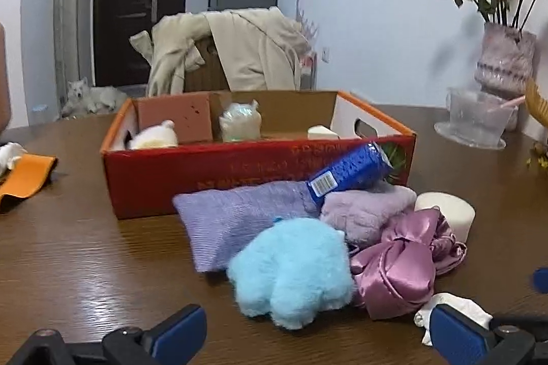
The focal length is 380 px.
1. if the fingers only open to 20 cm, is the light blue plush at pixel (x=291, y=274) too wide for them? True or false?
false
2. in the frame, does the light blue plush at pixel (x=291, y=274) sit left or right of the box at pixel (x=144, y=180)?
right
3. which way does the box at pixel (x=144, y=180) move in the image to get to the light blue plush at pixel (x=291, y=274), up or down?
down
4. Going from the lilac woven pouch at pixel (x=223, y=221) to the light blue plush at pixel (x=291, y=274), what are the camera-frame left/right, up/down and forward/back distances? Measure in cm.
right by 5.7, then down by 3.3, then back by 5.2
